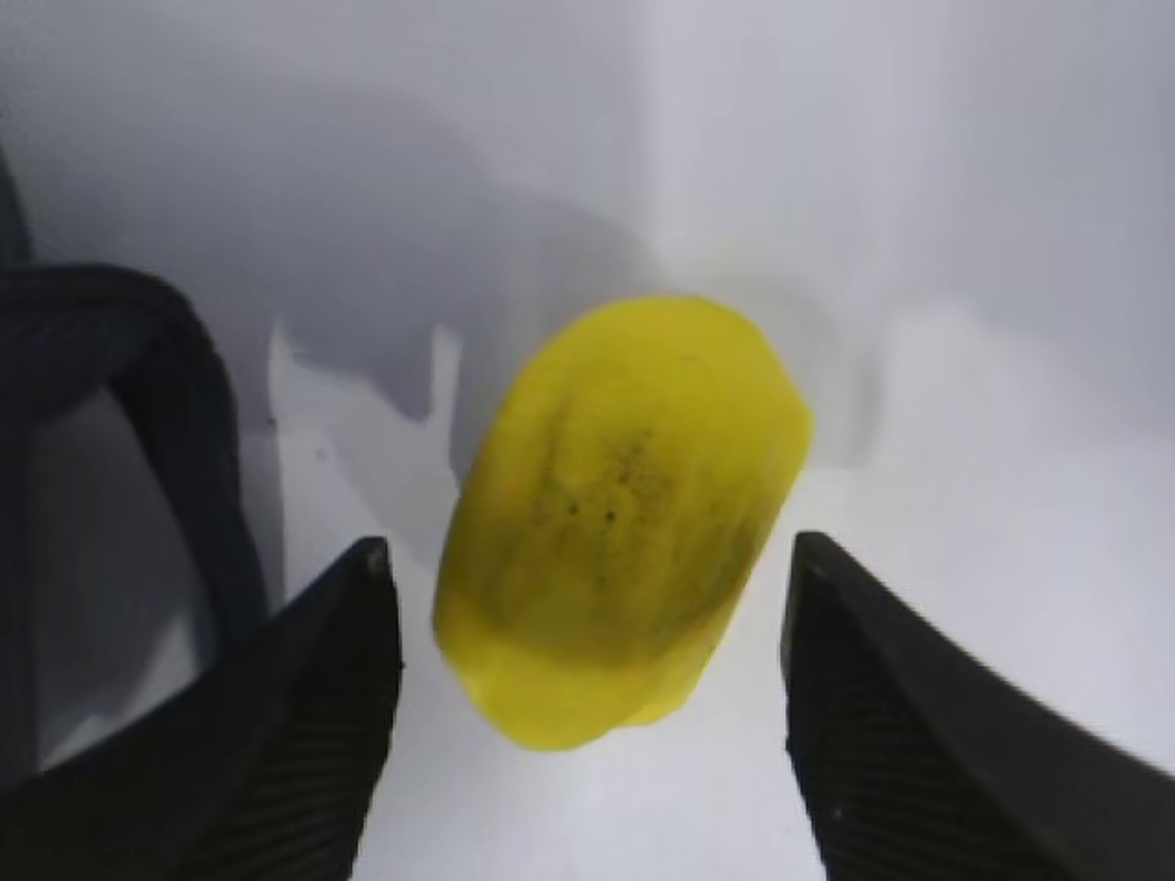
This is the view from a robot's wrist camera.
How much does the lemon measure along its longest side?
I'd put the lemon at 67 millimeters.

How far is the handle at x=177, y=386 away from the lemon at x=626, y=525?
Looks like 92 millimeters.

From this photo, how wide is the lemon?
About 40 millimeters, judging by the image.

i need the depth for the handle
Roughly 159 millimeters.

